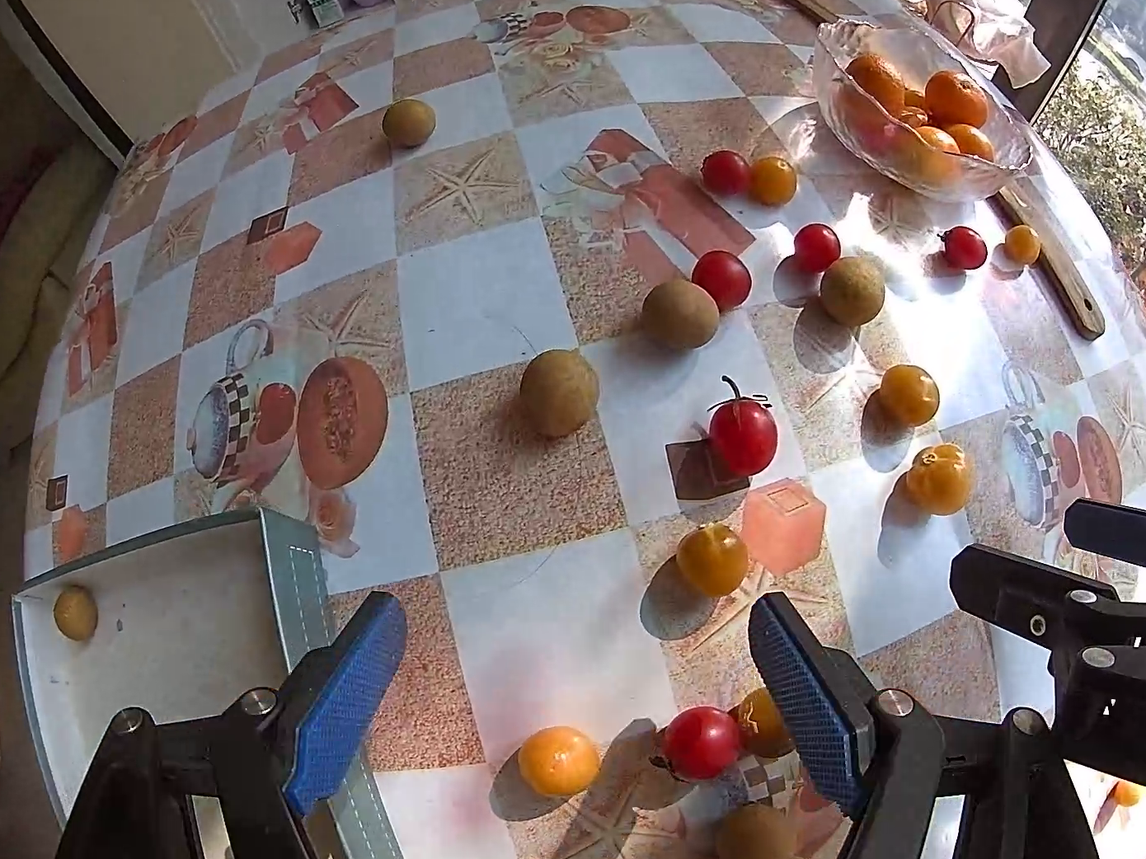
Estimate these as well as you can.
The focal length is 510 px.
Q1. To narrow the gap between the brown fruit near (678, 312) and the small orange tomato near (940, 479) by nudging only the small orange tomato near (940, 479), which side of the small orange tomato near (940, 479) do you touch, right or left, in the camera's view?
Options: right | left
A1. right

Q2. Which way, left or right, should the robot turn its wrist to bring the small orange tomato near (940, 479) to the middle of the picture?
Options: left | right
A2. right

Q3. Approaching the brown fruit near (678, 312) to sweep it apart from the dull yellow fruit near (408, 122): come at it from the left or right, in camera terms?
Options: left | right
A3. left

